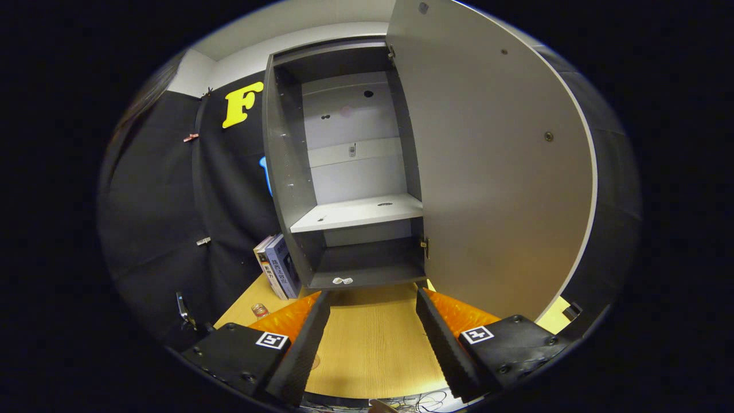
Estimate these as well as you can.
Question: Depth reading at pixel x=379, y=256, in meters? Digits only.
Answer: 0.585

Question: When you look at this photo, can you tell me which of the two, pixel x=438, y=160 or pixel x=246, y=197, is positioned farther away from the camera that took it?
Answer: pixel x=246, y=197

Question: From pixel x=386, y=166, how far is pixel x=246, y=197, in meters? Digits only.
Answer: 0.660

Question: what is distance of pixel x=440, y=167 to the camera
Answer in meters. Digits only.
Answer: 0.297

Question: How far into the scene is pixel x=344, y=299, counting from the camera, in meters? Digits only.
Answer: 0.542

